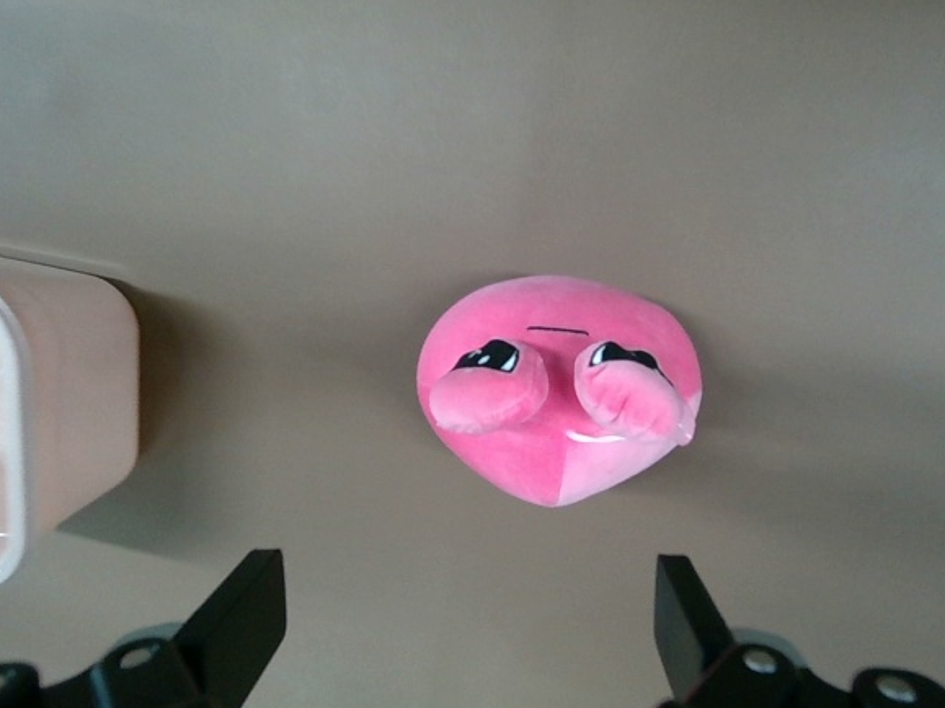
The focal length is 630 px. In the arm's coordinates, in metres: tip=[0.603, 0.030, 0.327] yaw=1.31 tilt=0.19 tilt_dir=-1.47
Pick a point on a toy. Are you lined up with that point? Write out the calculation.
Toy: at (555, 387)
Where the gripper would land: (552, 395)
Gap right in the image ≈ 0.001 m
Gap up in the image ≈ 0.004 m
Image right, in the arm's axes = (cos(yaw), sin(yaw)) = (cos(1.31), sin(1.31)) = (0.258, 0.966)
Image up, in the arm's axes = (-sin(yaw), cos(yaw)) = (-0.966, 0.258)
Move = gap right * image right + gap up * image up = 0.001 * (0.258, 0.966) + 0.004 * (-0.966, 0.258) = (-0.004, 0.002) m
Goal = tip + move = (0.603, 0.030) + (-0.004, 0.002) = (0.599, 0.032) m
Distance to move = sqrt((-0.004)^2 + 0.002^2) = 0.004 m
Lined up (within 0.02 m)? 0.004 < 0.02, so yes
